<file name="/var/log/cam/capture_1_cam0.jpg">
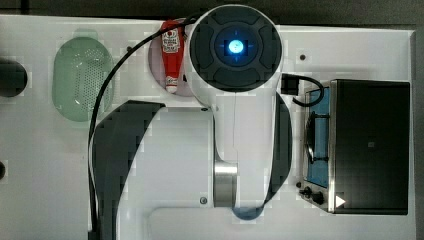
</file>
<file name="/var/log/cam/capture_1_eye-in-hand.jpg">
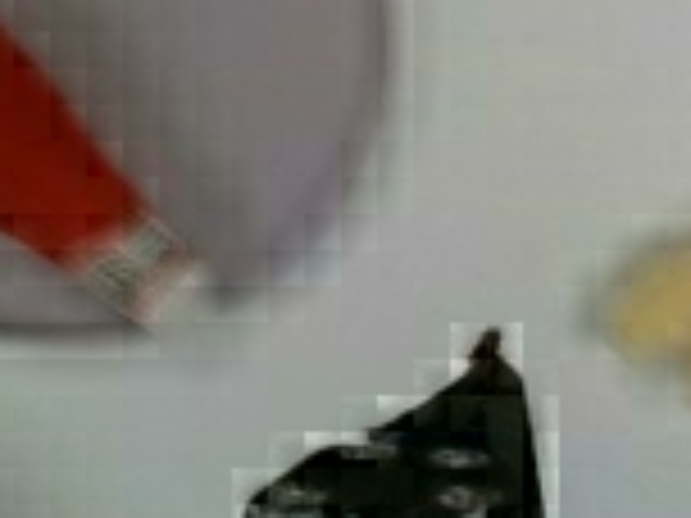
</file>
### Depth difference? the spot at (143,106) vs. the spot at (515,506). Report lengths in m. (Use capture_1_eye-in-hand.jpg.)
0.460 m

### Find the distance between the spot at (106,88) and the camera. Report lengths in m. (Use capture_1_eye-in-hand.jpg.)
0.584 m

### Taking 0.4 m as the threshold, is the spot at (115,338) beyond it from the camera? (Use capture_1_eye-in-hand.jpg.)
yes

